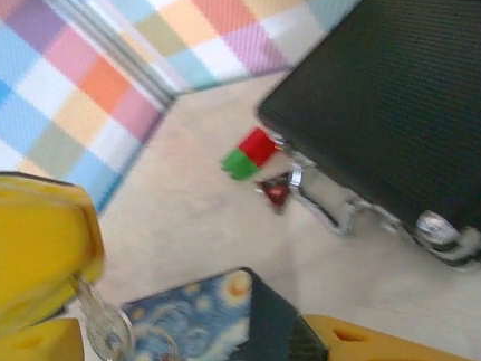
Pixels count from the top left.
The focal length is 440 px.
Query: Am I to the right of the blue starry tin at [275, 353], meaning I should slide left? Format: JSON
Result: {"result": false}
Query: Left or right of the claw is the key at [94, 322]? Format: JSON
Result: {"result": "left"}
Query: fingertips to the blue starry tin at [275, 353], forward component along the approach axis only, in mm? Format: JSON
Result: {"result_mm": 172}
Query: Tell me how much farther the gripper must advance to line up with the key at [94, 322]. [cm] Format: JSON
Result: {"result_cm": 2.2}
